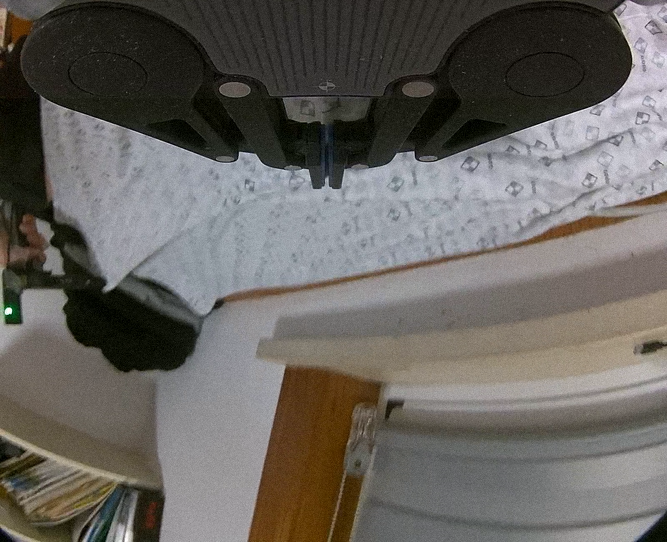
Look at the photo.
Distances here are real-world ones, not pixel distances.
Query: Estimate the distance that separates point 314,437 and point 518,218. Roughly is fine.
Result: 305 mm
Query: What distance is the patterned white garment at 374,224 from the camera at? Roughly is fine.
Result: 267 mm
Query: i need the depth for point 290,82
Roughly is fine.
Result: 58 mm
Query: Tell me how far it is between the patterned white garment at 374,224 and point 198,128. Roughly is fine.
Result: 208 mm
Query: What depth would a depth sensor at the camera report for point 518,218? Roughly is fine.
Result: 205 mm
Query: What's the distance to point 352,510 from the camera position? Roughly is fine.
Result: 294 mm
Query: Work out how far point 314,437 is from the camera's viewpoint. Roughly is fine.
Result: 314 mm
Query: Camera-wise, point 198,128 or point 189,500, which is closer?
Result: Point 198,128
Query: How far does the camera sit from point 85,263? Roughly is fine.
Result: 464 mm
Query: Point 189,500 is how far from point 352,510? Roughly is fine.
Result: 336 mm
